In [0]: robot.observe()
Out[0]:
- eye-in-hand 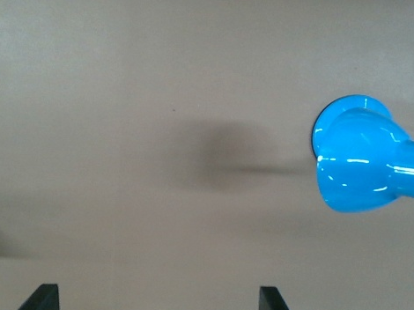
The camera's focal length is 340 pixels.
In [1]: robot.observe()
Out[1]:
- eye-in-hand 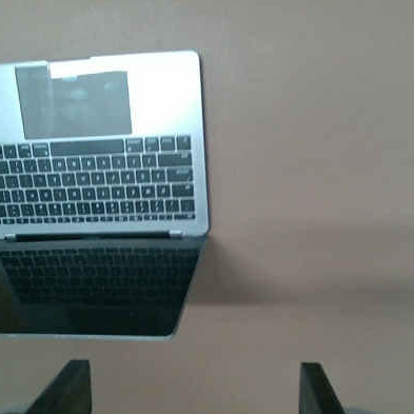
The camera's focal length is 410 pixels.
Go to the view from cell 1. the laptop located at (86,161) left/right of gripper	Left
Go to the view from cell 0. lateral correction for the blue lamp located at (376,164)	Right
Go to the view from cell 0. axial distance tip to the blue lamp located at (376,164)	174 mm
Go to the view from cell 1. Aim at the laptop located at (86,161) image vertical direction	Up
